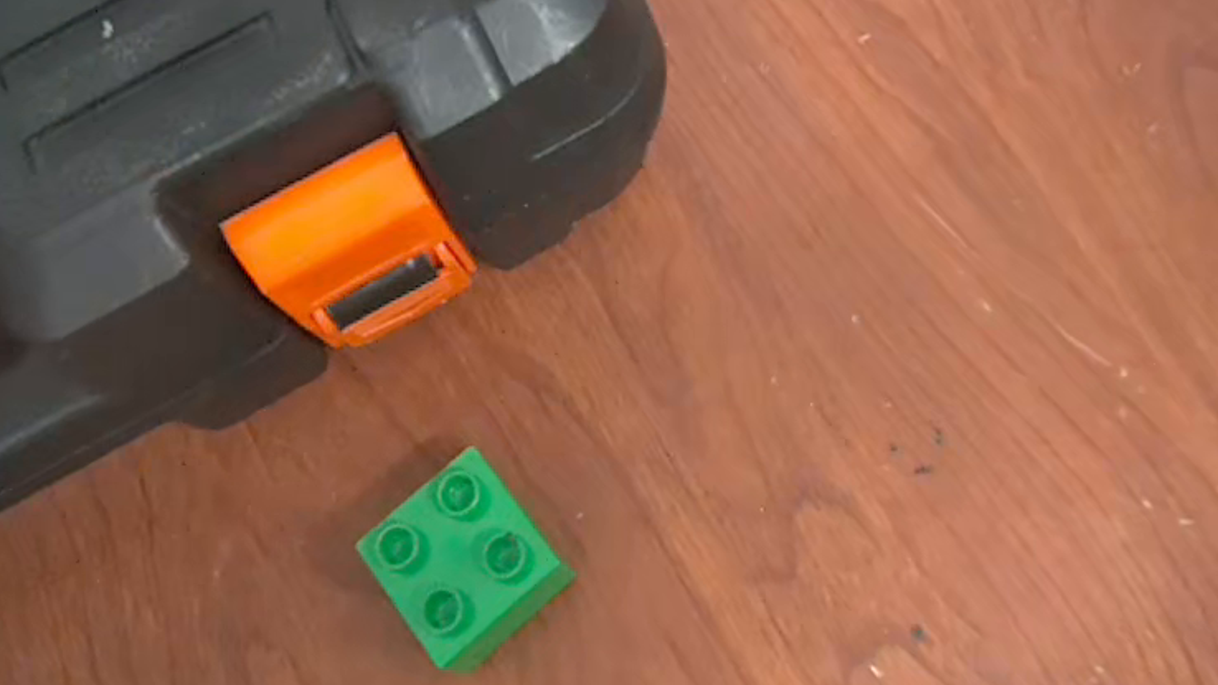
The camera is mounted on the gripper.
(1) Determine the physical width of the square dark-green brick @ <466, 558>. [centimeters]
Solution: About 3.2 centimeters
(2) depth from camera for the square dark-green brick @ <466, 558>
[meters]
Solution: About 0.237 meters
